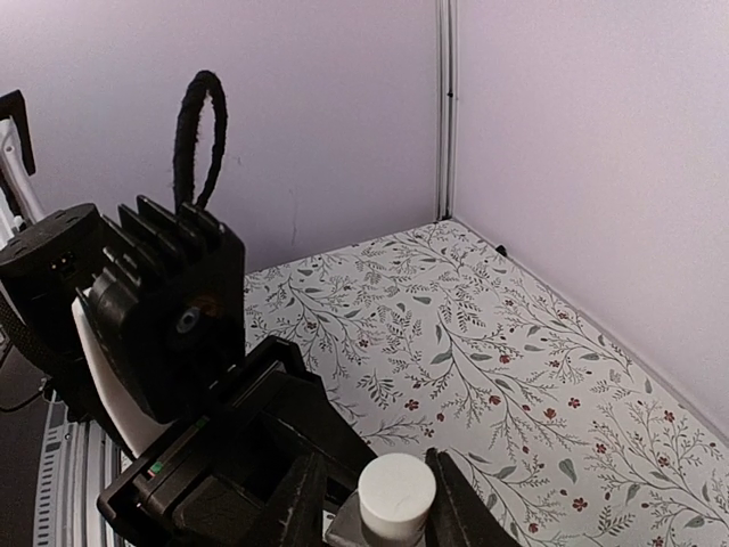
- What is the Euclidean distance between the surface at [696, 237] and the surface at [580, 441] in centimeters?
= 29.7
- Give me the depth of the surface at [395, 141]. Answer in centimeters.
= 77.9
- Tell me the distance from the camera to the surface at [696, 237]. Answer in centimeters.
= 36.8
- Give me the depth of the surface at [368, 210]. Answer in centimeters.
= 83.6
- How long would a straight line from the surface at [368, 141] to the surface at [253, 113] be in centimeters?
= 23.9
